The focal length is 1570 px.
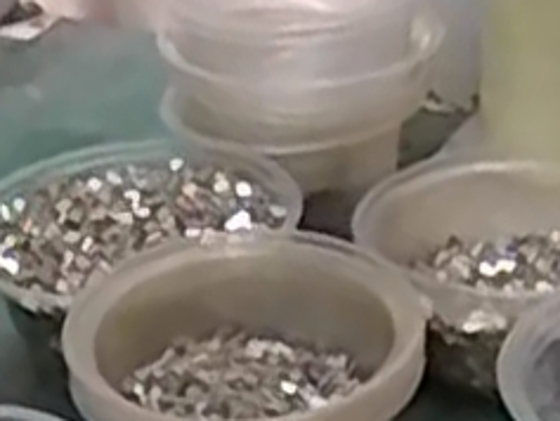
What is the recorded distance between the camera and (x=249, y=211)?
62.6 cm

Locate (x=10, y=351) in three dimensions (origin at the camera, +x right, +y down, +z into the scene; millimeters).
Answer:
(-108, 56, 624)

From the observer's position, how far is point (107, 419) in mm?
492

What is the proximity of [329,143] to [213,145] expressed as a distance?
0.164ft

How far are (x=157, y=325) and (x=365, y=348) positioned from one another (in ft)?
0.248

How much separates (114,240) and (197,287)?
62mm

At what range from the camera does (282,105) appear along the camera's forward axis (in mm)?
675

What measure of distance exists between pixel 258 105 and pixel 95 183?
7.8cm

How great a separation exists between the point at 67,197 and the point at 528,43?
0.710ft

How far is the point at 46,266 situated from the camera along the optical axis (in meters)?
0.611

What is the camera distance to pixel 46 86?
902 mm

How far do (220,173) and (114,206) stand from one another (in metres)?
0.048

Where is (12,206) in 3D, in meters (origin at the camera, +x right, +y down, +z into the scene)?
(-0.111, -0.002, 0.648)

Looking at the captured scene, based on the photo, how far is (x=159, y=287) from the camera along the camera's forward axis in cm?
57.3

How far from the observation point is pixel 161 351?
0.574 m

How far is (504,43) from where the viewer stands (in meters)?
0.724

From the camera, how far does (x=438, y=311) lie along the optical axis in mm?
583

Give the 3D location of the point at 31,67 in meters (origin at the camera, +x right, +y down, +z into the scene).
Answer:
(-0.146, -0.085, 0.926)
